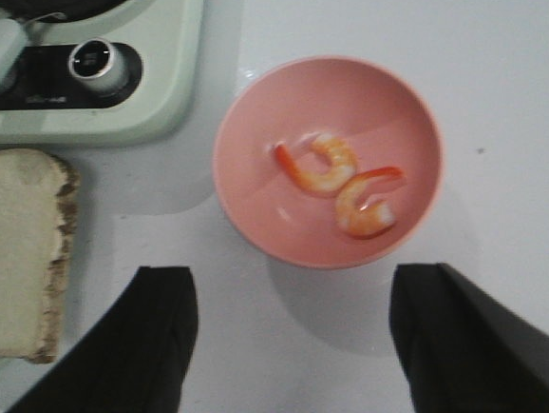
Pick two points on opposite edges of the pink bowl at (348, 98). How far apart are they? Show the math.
Physical size: about 13.1 cm
Opposite edges: (214, 162), (441, 162)
Size in pixels = 441 - 214 = 227 px
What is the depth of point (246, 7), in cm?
39.3
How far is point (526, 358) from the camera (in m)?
0.074
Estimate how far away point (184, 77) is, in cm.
31.6
